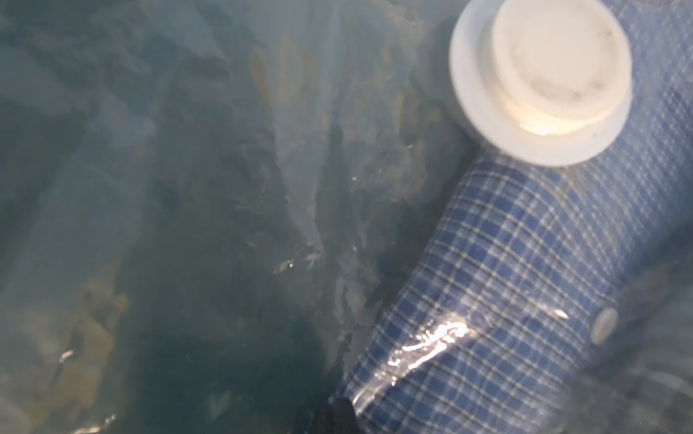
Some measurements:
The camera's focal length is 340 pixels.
what is distance between pixel x=496, y=193 and pixel x=196, y=103
Use inches. Roughly is fine.

3

How far does pixel x=196, y=103 lie from the point of view of this shot, in inches? Roughly is fine.

3

So how far away from us is pixel x=468, y=263 in this picture, in inches? Roughly is fine.

3

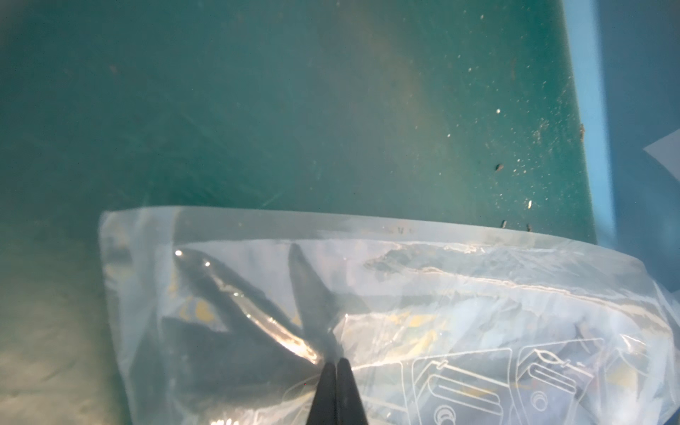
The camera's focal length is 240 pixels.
what is distance between pixel x=114, y=119 and pixel x=485, y=91
Use inches. Roughly is fine.

6

How far does pixel x=437, y=97 lie from the point of view of this shot, in inches? Roughly is fine.

4

So how far away from us is pixel x=485, y=91 in this picture, in inches? Roughly is fine.

5

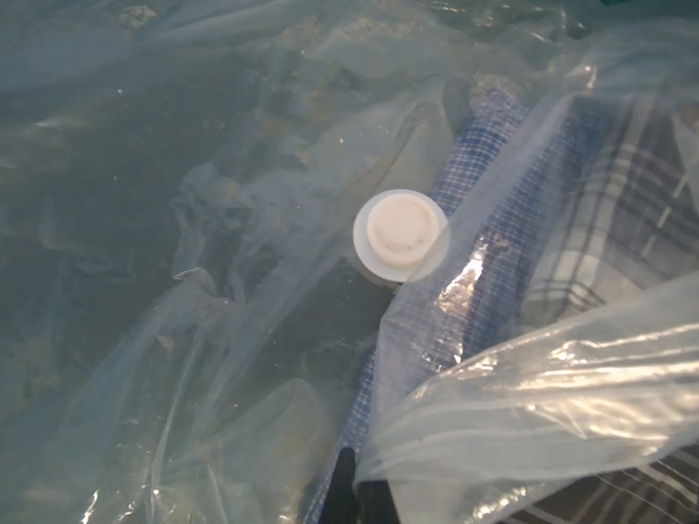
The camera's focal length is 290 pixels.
what is distance between pixel x=143, y=114 and pixel x=138, y=236
Use inches. Roughly is fine.

3

How far does pixel x=115, y=261 lie from the point of view of this shot, in inches? Roughly is fine.

7

So how far away from us is pixel x=392, y=240 in this picture, in inches? Roughly is fine.

7

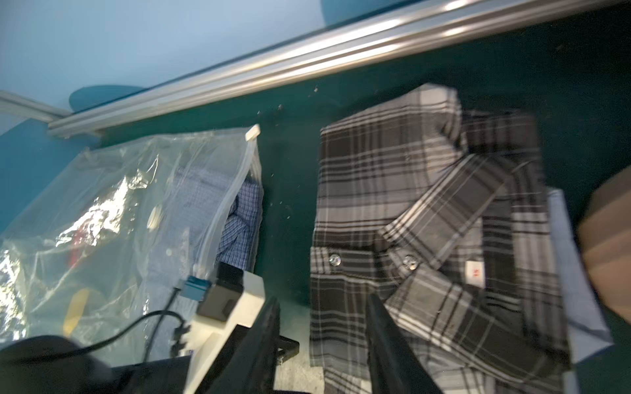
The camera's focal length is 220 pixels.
what is distance between pixel x=276, y=117 and pixel x=309, y=273
Use inches. Roughly is fine.

10

How far does pixel x=411, y=189 lie from the point of view of this shot, in inches? Roughly is fine.

9

So how far away from us is pixel x=276, y=117 in this picture, in inches? Roughly is fine.

15

